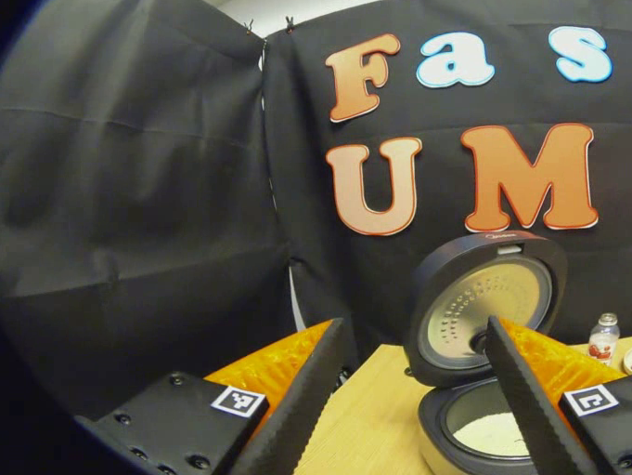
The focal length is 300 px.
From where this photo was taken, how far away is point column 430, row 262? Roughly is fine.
Approx. 0.29 meters.
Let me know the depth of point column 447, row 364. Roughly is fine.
Approx. 0.32 meters.
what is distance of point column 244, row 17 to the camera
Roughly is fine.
Approx. 1.05 meters.
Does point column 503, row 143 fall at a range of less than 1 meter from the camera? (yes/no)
Yes.
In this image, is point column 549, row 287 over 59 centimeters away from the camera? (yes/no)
No.
